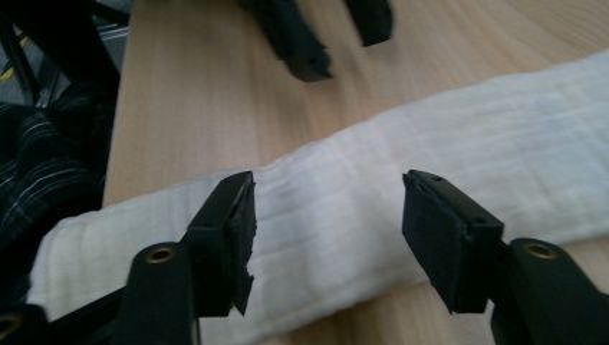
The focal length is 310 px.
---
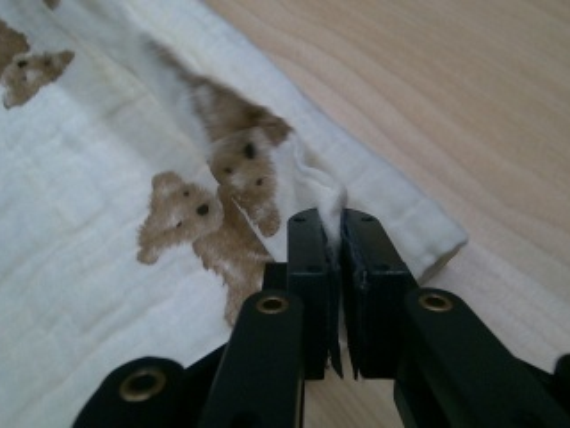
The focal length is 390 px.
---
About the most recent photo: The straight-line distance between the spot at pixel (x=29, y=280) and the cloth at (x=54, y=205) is 3 centimetres.
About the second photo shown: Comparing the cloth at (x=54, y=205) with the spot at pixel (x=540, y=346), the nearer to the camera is the spot at pixel (x=540, y=346).
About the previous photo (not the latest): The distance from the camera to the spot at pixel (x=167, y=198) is 15 centimetres.
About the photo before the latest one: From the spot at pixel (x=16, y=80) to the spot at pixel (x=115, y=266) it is 151 centimetres.
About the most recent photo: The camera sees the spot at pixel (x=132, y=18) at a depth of 18 centimetres.
